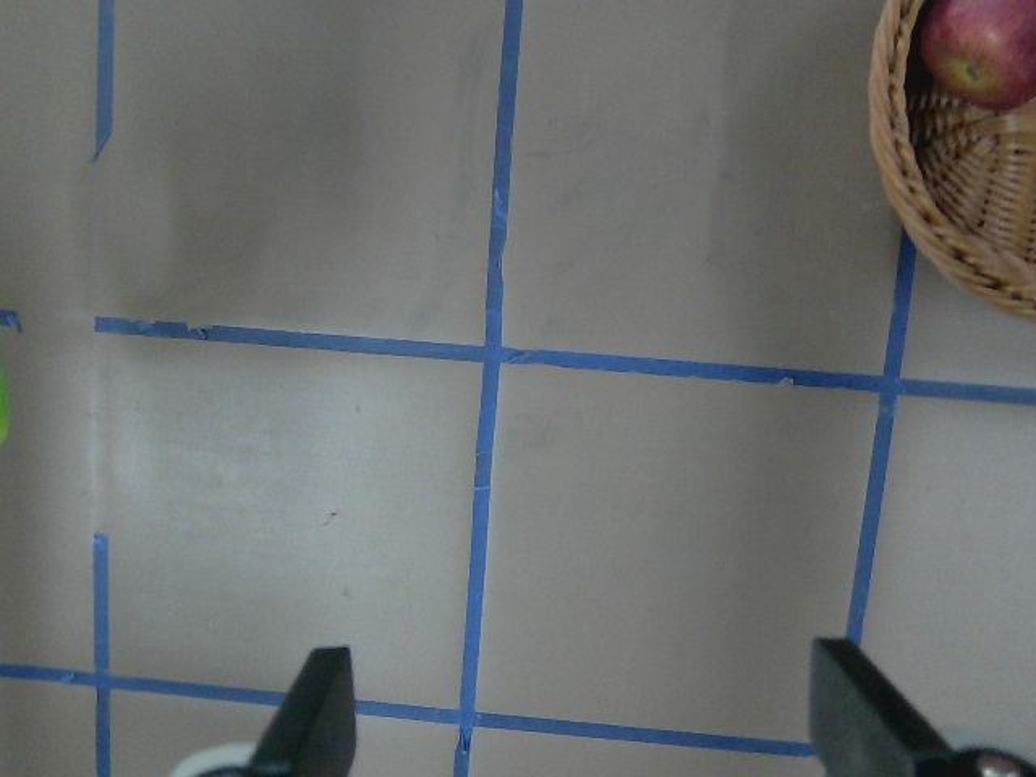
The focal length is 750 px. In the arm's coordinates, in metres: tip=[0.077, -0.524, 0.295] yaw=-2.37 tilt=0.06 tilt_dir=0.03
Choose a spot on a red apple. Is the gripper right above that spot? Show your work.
Red apple: at (976, 41)
Where the gripper would land: (563, 446)
Offset right in the image: about 0.192 m
Offset up in the image: about 0.200 m
Image right, in the arm's axes = (cos(yaw), sin(yaw)) = (cos(-2.37), sin(-2.37)) = (-0.717, -0.697)
Image up, in the arm's axes = (-sin(yaw), cos(yaw)) = (0.697, -0.717)
Move = offset right * image right + offset up * image up = 0.192 * (-0.717, -0.697) + 0.200 * (0.697, -0.717) = (0.002, -0.277) m
Target = tip + move = (0.077, -0.524) + (0.002, -0.277) = (0.079, -0.801) m
Length of the move = sqrt(0.002^2 + (-0.277)^2) = 0.277 m
Lined up (within 0.02 m)? 0.277 >= 0.02, so no
